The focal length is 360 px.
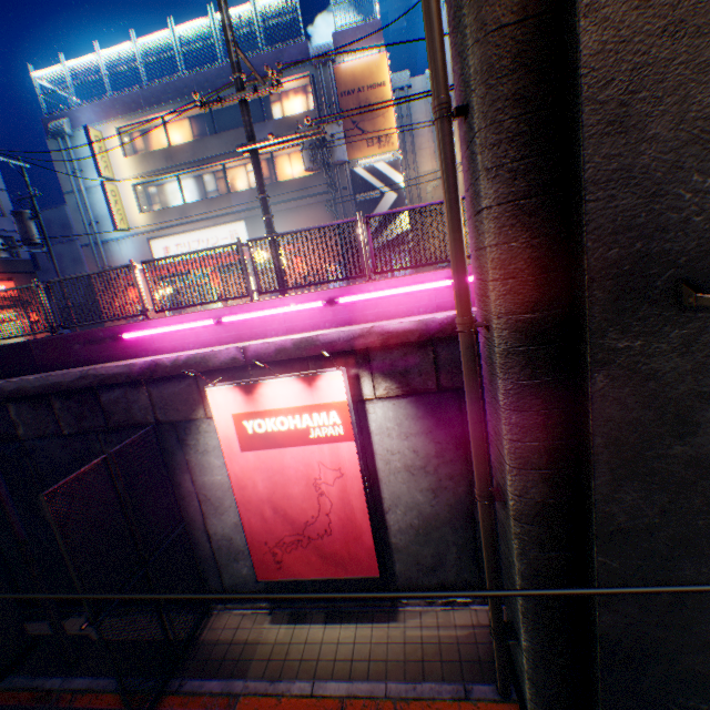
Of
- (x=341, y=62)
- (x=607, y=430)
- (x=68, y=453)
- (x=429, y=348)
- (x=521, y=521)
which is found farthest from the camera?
(x=341, y=62)

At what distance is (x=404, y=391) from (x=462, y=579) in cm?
447

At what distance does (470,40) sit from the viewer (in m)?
3.63

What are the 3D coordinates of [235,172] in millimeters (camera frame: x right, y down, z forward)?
(-6834, -10458, 20344)

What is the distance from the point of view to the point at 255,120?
19.6 meters

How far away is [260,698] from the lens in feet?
21.6

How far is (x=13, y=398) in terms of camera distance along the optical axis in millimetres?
8062

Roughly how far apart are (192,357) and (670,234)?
7.32 meters

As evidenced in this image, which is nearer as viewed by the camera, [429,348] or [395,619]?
[429,348]

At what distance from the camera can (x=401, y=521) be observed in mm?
7535

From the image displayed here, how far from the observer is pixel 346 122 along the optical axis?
17.9 m

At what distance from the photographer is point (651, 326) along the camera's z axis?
3.53m

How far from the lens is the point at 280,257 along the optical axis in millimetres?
7957

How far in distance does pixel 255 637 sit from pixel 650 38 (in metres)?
11.1

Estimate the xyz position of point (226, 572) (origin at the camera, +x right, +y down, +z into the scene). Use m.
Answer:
(-3.06, 5.21, 8.48)

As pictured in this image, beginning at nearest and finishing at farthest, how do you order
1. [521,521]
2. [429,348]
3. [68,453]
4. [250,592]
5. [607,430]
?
[250,592] → [607,430] → [521,521] → [429,348] → [68,453]

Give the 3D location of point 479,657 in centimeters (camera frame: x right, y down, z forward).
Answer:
(232, 562, 660)

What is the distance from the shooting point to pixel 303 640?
7.49 metres

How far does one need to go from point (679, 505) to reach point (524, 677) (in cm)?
381

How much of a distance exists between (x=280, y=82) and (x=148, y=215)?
1736 cm

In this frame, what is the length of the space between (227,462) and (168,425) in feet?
6.10

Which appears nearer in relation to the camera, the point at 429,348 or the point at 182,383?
the point at 429,348

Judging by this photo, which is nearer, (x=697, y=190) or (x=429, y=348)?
(x=697, y=190)
